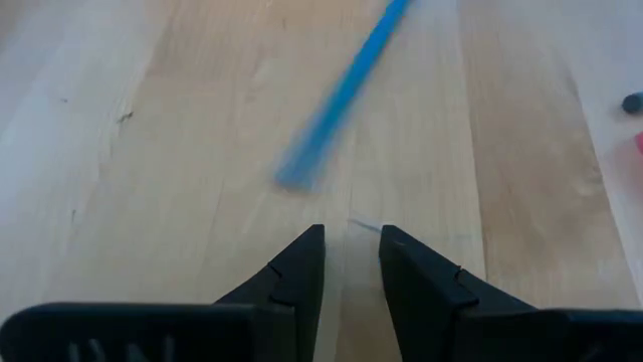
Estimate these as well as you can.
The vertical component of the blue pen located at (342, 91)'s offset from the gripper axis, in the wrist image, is 4.6cm up.
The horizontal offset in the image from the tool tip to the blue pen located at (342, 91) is 0.3cm to the left.
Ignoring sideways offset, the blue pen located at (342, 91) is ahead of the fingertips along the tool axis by 4.0cm.
